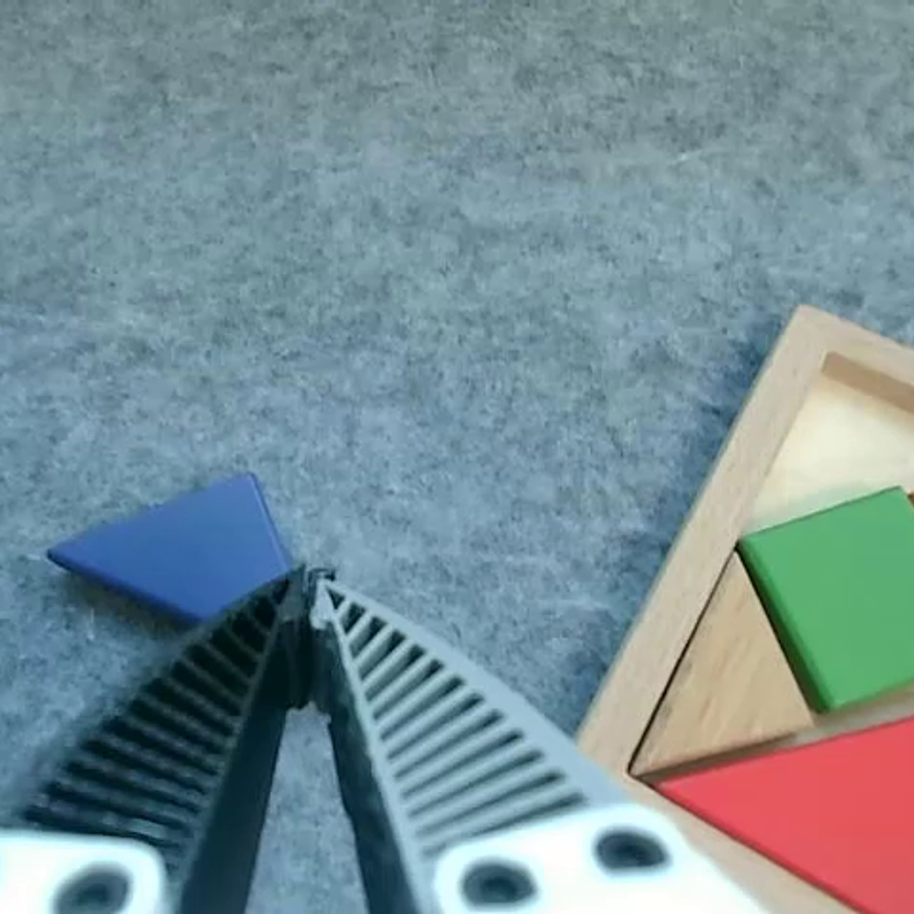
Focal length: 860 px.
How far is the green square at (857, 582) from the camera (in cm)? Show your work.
Real span: about 3.6 cm
Opposite edges: (830, 506), (894, 688)
Apparent span = sqrt((894 - 830)^2 + (688 - 506)^2) = 193 px
Depth = focal length * real span / apparent span = 860 * 3.6 / 193 = 16.0 cm
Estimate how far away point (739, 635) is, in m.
0.164
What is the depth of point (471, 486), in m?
0.191
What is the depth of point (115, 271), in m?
0.223
